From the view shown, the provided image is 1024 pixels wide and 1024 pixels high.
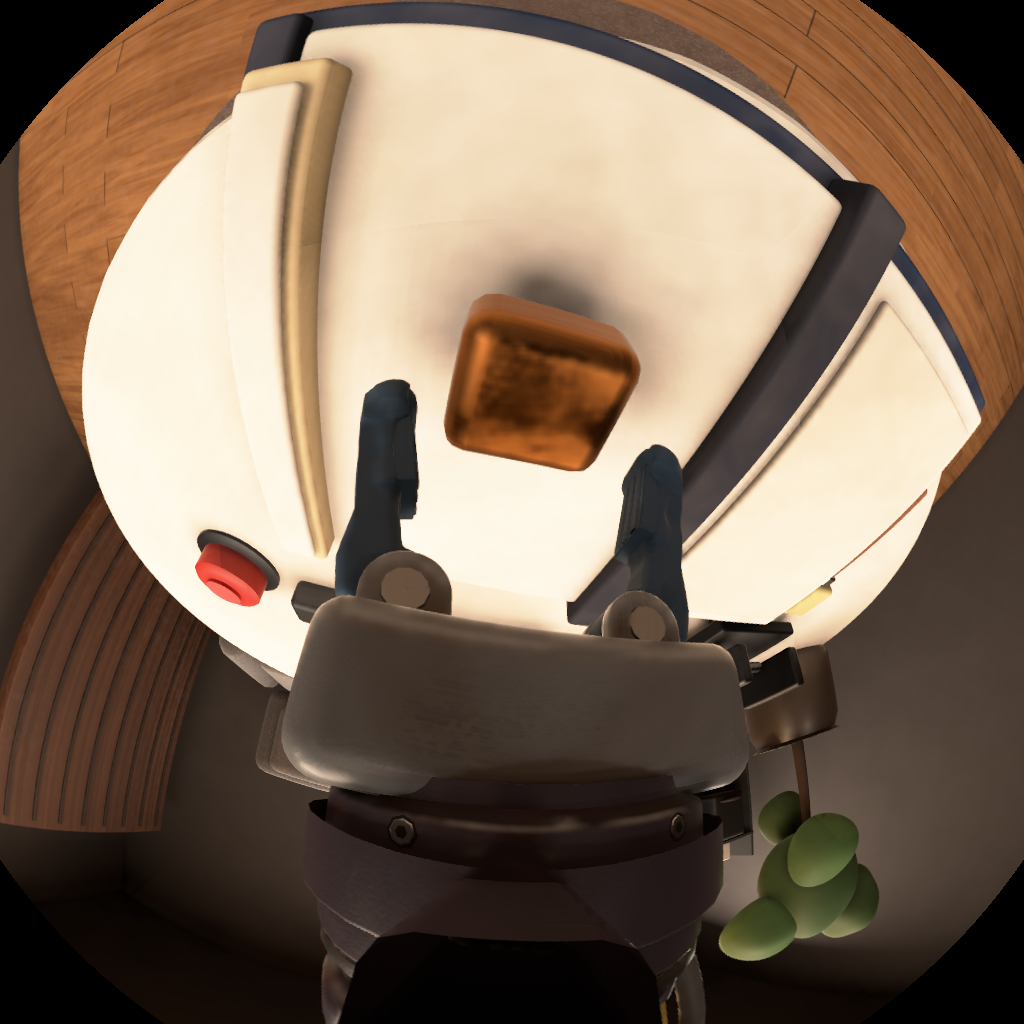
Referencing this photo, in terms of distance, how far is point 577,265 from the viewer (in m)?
0.109

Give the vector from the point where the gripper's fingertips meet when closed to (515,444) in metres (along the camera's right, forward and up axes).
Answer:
(-0.004, -0.010, -0.005)

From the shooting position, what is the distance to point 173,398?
0.588 ft

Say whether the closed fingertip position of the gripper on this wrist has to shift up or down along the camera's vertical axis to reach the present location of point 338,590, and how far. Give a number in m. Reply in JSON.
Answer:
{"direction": "down", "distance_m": 0.040}

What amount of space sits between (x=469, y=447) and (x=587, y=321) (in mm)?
52

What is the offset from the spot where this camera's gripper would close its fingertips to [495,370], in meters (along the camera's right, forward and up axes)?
(-0.010, -0.029, 0.011)

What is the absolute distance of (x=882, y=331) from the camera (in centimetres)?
9.4

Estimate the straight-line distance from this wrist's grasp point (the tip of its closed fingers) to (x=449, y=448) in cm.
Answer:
6.5

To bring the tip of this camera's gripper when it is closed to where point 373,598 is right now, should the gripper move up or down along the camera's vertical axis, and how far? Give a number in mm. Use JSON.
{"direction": "down", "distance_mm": 41}

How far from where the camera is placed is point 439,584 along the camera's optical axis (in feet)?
0.223

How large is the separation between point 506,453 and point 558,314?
4.5 cm

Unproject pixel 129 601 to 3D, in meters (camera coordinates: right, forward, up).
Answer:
(-2.125, 1.243, -0.497)

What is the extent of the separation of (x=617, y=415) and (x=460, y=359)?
48 millimetres

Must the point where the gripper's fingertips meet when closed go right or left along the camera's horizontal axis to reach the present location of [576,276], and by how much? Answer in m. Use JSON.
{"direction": "right", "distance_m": 0.017}

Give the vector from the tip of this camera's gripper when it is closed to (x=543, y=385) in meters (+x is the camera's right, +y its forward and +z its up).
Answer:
(0.003, -0.025, 0.008)

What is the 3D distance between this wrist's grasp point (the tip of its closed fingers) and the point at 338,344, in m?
0.090

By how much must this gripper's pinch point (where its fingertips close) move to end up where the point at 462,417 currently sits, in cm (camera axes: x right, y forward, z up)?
(-2.0, -1.6, 0.2)

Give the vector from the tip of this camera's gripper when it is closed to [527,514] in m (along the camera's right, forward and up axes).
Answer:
(0.003, 0.086, -0.027)

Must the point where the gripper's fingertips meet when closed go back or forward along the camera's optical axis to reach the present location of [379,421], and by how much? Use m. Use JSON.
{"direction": "back", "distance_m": 0.026}

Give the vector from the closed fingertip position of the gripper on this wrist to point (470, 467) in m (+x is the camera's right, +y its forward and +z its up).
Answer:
(-0.026, 0.062, -0.003)
